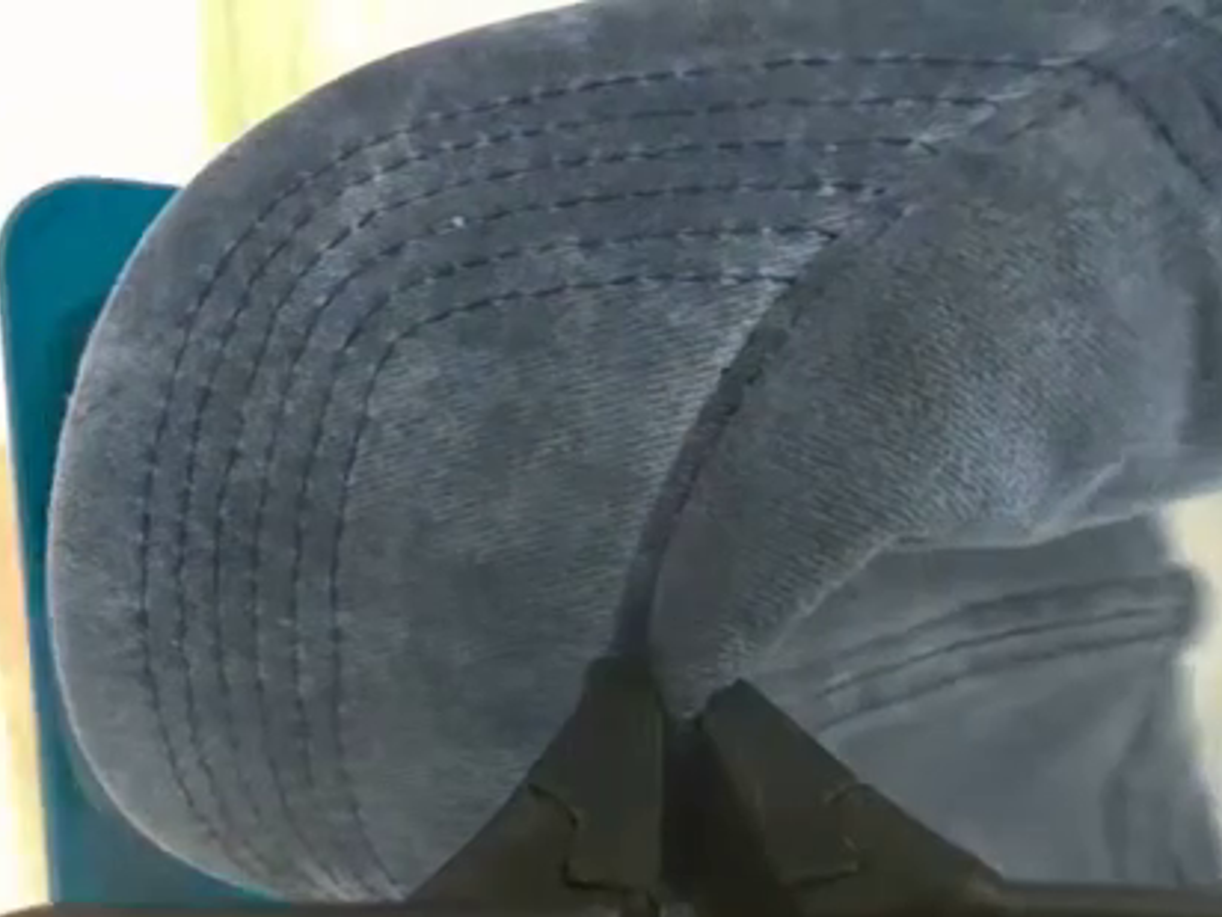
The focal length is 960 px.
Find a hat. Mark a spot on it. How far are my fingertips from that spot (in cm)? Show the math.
Where the fingertips would meet: at (663, 702), depth ≈ 10.9 cm
Hat: at (606, 357), depth ≈ 10.1 cm
Ahead = object depth - fingertip depth = 10.1 - 10.9 = -0.8 cm
Right of the fingertips ≈ -0.7 cm
Down from the fingertips ≈ -3.8 cm
Straight-line distance = √(ahead² + right² + down²) = √((-0.8)² + (-0.7)² + (-3.8)²) = 3.9 cm
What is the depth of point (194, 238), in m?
0.107
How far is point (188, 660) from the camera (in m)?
0.116
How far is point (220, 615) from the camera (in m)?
0.114
